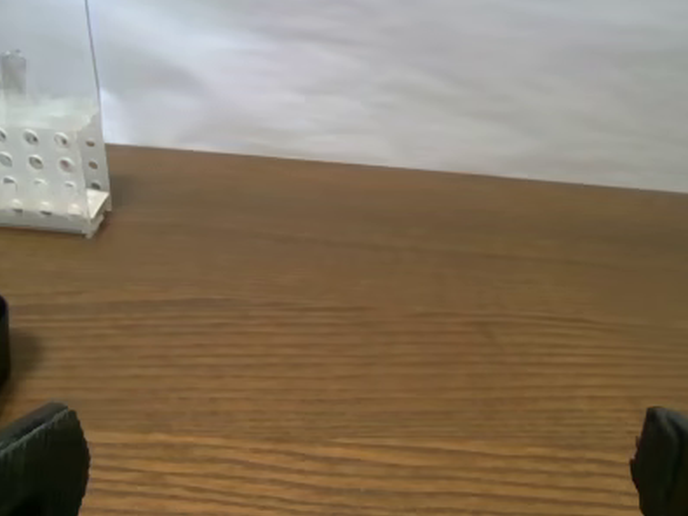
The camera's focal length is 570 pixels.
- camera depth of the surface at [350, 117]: 0.606 m
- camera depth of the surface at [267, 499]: 0.274 m
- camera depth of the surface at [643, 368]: 0.387 m
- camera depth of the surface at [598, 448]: 0.321 m
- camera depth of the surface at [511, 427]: 0.328 m
